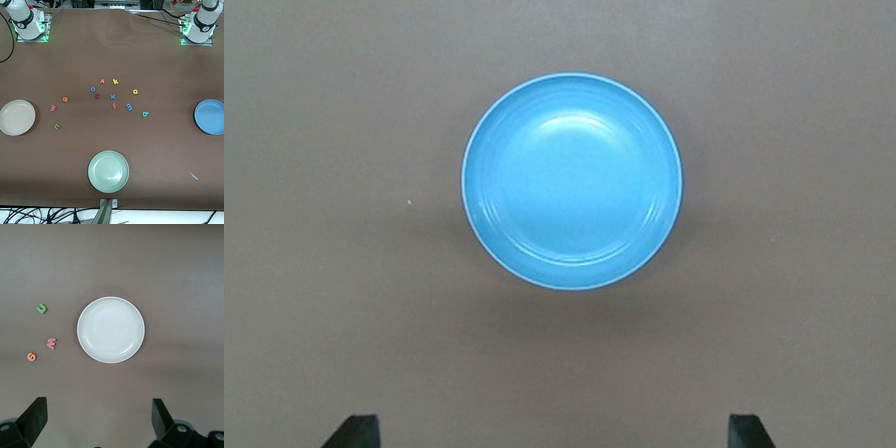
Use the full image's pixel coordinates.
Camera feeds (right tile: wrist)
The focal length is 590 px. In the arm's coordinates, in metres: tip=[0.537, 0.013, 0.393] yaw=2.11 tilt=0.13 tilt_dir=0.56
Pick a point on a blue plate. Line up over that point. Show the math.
Blue plate: pixel (572, 181)
Where the gripper would land: (580, 180)
Error right in the image ≈ -0.008 m
Error up in the image ≈ -0.002 m
Image right, in the arm's axes = (cos(yaw), sin(yaw)) = (cos(2.11), sin(2.11)) = (-0.513, 0.858)
Image up, in the arm's axes = (-sin(yaw), cos(yaw)) = (-0.858, -0.513)
Move = error right × image right + error up × image up = -0.008 × (-0.513, 0.858) + (-0.002) × (-0.858, -0.513) = (0.006, -0.006) m
Goal = tip + move = (0.537, 0.013) + (0.006, -0.006) = (0.543, 0.007) m
Distance to move = √(0.006² + (-0.006)²) = 0.008 m
Lined up already (within 0.02 m)? 0.008 < 0.02, so yes
